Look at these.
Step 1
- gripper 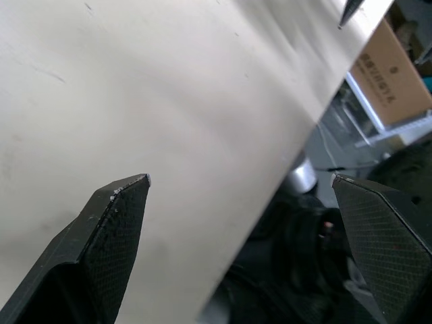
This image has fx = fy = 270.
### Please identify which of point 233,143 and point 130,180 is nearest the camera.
Point 130,180

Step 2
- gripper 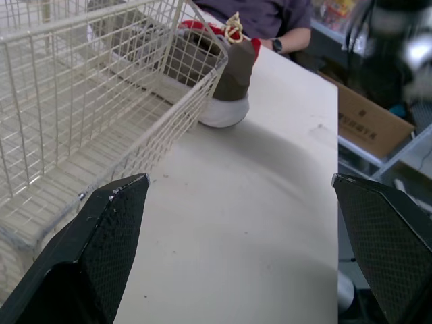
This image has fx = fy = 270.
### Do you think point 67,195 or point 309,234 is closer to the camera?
Point 67,195

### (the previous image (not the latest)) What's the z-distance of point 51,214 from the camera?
9.1 cm

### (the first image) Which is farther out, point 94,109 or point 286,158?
Point 286,158

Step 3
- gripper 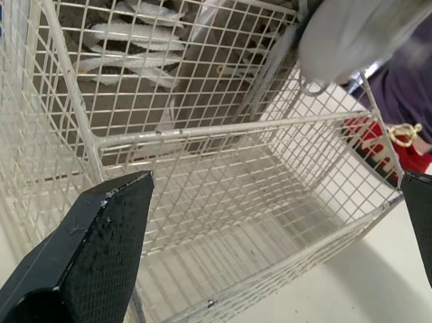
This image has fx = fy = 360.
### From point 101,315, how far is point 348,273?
29.3 cm

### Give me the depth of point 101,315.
6.9 cm

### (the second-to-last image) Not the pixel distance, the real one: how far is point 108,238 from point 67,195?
16.1 cm

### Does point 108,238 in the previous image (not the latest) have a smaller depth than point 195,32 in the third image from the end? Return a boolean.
True

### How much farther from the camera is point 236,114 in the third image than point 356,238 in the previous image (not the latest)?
22.1 cm

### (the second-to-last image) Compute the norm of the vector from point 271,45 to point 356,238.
95.2 cm

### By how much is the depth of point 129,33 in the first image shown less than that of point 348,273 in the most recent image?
18.0 cm

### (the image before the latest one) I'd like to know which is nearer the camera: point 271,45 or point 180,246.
Point 180,246

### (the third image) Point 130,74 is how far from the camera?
22.0 cm

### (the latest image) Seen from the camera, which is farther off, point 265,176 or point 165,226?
Point 265,176

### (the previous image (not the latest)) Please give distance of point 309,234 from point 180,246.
14.1 cm

